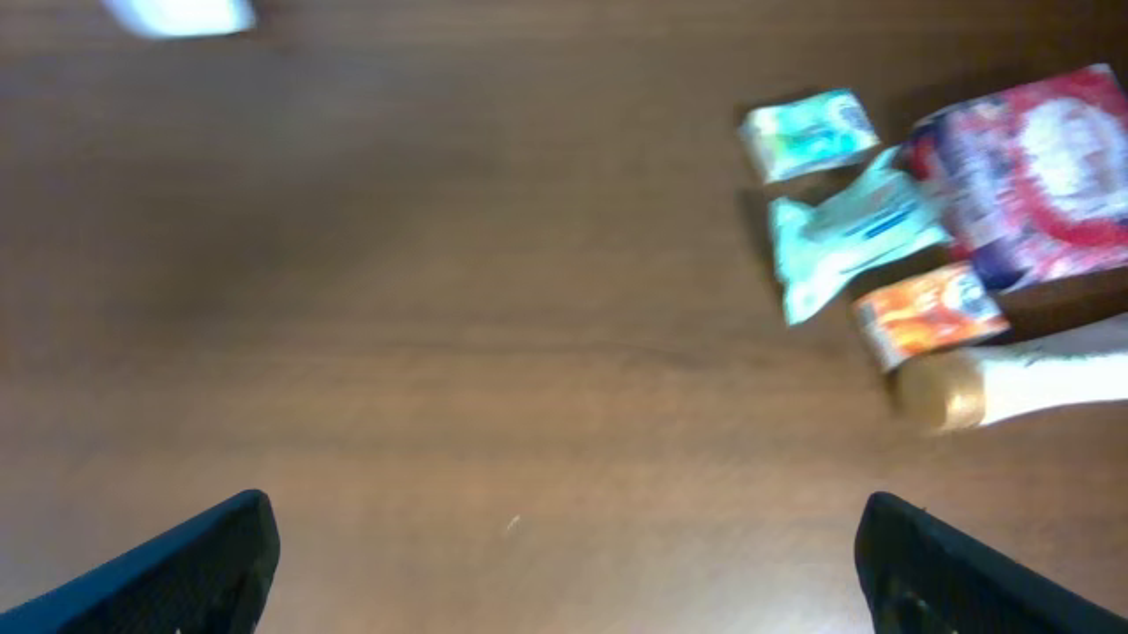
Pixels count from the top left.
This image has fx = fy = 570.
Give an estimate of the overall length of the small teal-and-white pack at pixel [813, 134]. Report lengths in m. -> 0.085 m
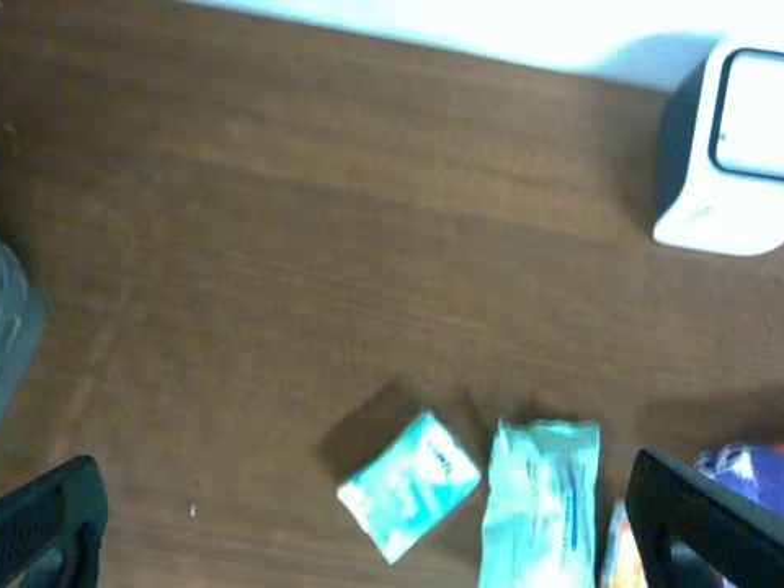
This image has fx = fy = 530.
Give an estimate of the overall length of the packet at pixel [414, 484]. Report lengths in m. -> 0.077 m
